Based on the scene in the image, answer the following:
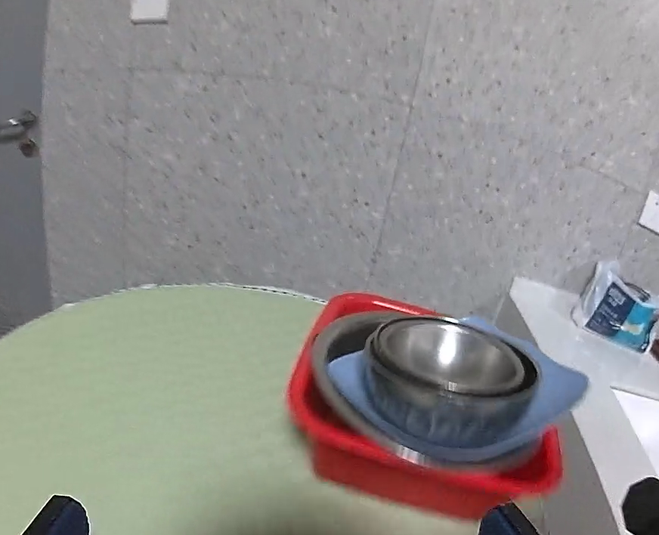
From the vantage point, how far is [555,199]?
96.0 cm

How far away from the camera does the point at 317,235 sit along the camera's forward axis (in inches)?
41.70

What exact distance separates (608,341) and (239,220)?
2.797ft

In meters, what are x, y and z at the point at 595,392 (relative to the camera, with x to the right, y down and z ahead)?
(0.470, 0.191, 0.715)

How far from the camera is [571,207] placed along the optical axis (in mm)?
960

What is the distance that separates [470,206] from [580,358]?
1.281 feet

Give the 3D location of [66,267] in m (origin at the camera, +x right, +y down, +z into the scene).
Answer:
(-0.679, -0.027, 1.111)

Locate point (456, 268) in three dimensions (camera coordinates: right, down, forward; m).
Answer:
(0.288, -0.005, 1.061)

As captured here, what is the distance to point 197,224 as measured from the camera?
106.6 centimetres

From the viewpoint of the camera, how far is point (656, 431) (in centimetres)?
66.5

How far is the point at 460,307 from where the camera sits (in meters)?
1.10

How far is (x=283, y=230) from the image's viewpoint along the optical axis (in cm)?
106.1

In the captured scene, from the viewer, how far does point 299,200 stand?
1029 millimetres

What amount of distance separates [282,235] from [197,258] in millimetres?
213

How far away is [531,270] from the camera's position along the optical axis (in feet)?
3.40

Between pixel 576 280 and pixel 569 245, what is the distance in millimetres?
95

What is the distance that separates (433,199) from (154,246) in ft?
2.13
